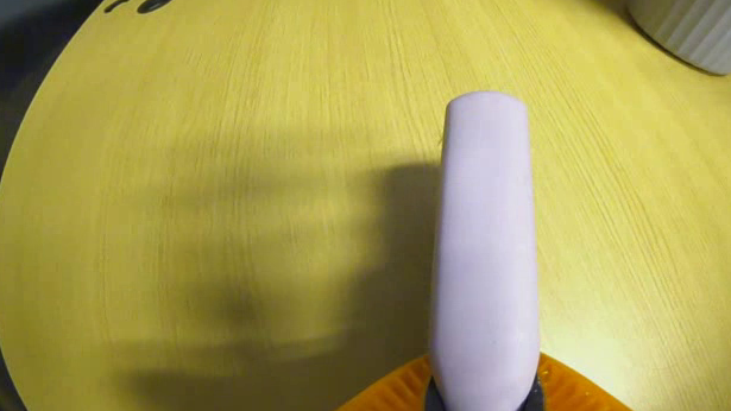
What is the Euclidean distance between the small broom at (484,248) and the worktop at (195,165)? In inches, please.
As the crow flies, the small broom at (484,248) to the worktop at (195,165) is 8.9 in.
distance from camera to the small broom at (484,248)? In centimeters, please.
The camera sees the small broom at (484,248) at a depth of 12.3 cm.
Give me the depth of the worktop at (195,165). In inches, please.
From the viewpoint of this photo, the worktop at (195,165) is 10.4 in away.
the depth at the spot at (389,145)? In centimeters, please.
The z-distance from the camera to the spot at (389,145) is 26.5 cm.
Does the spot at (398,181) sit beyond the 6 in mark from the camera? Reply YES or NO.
YES.
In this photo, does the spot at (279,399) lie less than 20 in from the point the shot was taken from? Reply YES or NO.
YES.
